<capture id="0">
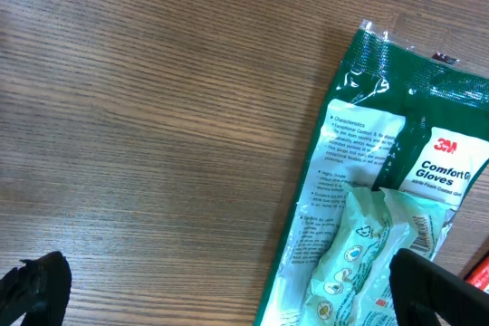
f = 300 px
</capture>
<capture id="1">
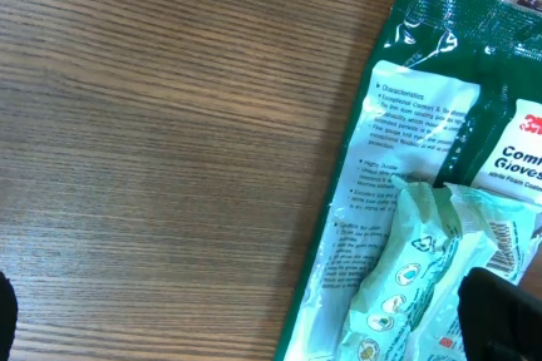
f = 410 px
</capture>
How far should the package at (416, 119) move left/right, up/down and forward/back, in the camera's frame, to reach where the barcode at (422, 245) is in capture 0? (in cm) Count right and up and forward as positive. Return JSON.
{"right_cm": 0.4, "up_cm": -8.0, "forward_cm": 0.0}
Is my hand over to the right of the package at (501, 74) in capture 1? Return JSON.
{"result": false}
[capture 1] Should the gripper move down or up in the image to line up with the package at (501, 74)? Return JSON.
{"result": "up"}
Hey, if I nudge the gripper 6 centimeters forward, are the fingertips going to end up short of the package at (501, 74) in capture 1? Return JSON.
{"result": true}
